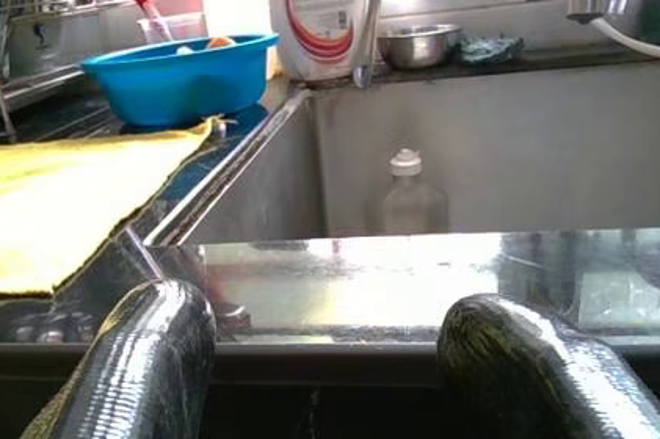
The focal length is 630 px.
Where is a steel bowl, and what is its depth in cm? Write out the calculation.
Pixel: (419, 47)
Endpoints: (380, 50), (457, 44)
Size in the image = √((457 − 380)² + (50 − 44)²) = 77 px
Actual size ≈ 7.6 cm
Distance from the camera = focal length × actual size / size in the image = 630 × 7.6 / 77 = 62.2 cm
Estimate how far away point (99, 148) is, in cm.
47.8
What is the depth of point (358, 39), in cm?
63.9
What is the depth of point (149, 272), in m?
0.257
